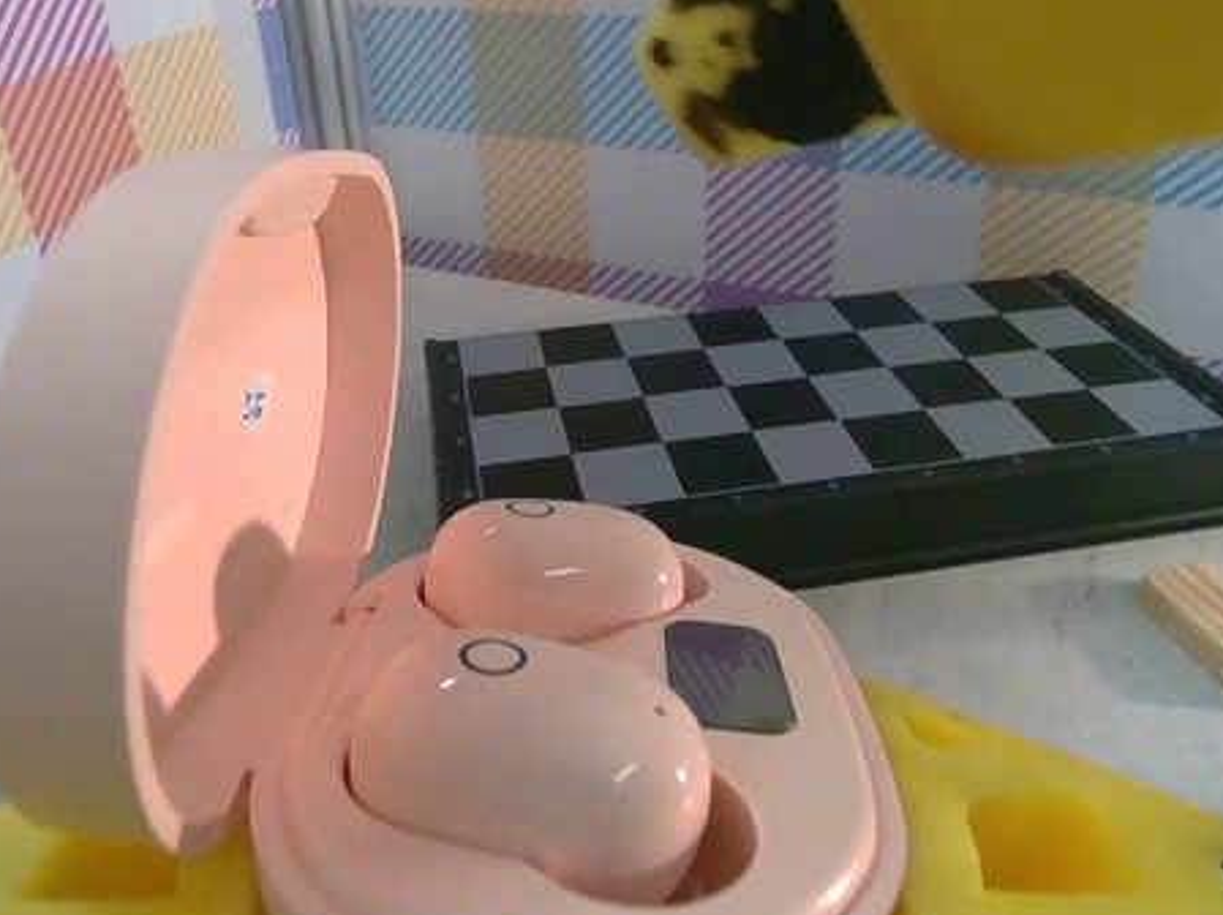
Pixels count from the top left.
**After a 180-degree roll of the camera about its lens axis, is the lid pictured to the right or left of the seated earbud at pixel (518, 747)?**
Right.

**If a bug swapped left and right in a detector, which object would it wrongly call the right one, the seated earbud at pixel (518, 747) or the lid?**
The lid.

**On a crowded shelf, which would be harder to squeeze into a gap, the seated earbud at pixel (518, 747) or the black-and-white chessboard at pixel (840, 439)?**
The black-and-white chessboard.

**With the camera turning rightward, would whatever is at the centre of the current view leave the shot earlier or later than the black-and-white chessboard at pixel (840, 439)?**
Earlier.

